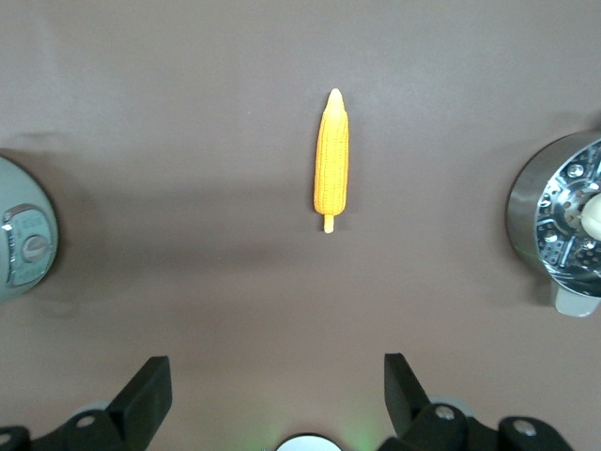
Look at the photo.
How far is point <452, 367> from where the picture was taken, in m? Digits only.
0.648

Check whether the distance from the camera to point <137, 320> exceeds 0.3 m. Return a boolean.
true

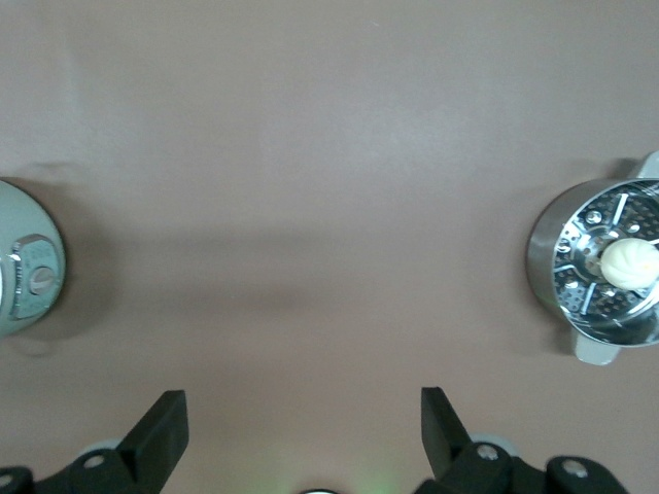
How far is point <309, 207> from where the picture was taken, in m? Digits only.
0.617

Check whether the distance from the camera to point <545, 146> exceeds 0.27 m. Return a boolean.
true

